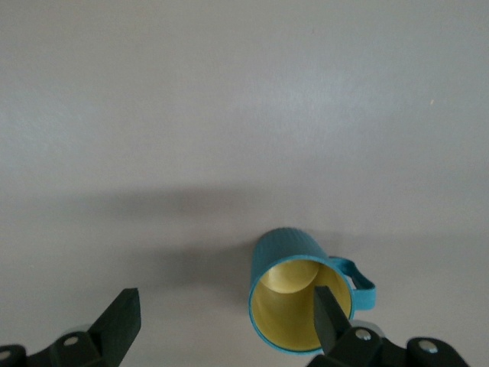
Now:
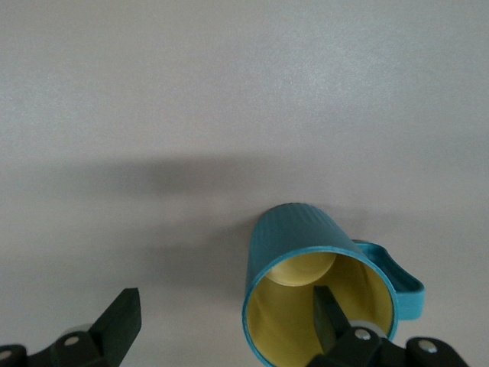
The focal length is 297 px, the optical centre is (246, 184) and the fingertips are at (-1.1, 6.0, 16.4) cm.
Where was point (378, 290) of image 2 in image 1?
[344, 291]
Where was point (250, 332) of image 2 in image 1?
[256, 323]
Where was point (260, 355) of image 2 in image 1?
[267, 340]
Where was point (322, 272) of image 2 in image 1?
[308, 282]
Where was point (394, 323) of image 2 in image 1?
[352, 312]
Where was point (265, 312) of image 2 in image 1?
[266, 311]
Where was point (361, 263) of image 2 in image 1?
[332, 271]
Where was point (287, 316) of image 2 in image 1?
[282, 316]
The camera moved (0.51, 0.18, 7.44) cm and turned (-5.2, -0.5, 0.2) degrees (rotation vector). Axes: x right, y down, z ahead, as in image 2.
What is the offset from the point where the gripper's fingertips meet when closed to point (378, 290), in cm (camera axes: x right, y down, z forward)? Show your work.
Match in image 1: (344, 291)
Lens distortion: small
Without the rotation = (344, 291) rotated by (5.2, 0.5, -0.2) degrees = (344, 261)
Shift in x = 344 - 378 = -34 px
Pixels from centre = 344 - 246 = 98 px
Depth = (focal length · move right - pixels from centre · move ahead) / shift = (297 · 0.51 - 98 · 7.44) / (-34) = (151.47 - 729.12) / (-34) = -577.65 / (-34) = 17.0 cm
Right of the camera = (x - centre x) · depth / focal length = (378 - 246) · 17.0 / 297 = 7.6 cm
Down from the camera = (y - centre y) · depth / focal length = (290 - 184) · 17.0 / 297 = 6.1 cm
Offset = (right, down, depth) - fingertips = (7.6, 6.1, 17.0) - (-1.1, 6.0, 16.4) = (8.7, 0.1, 0.6) cm
Is that point where the fingertips would close? no
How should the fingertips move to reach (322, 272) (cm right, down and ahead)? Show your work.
Match in image 1: (308, 282)
Lens distortion: small
Without the rotation = (308, 282) rotated by (5.2, 0.5, -0.2) degrees = (309, 253)
Shift in y = 253 - 272 = -19 px
Pixels from centre = 253 - 184 = 69 px
Depth = (focal length · move down - pixels from centre · move ahead) / shift = (297 · 0.18 - 69 · 7.44) / (-19) = (53.46 - 513.36) / (-19) = -459.9 / (-19) = 24.2 cm
Right of the camera = (x - centre x) · depth / focal length = (322 - 246) · 24.2 / 297 = 6.2 cm
Down from the camera = (y - centre y) · depth / focal length = (272 - 184) · 24.2 / 297 = 7.2 cm
Offset = (right, down, depth) - fingertips = (6.2, 7.2, 24.2) - (-1.1, 6.0, 16.4) = (7.3, 1.2, 7.8) cm
Is that point where the fingertips would close? no
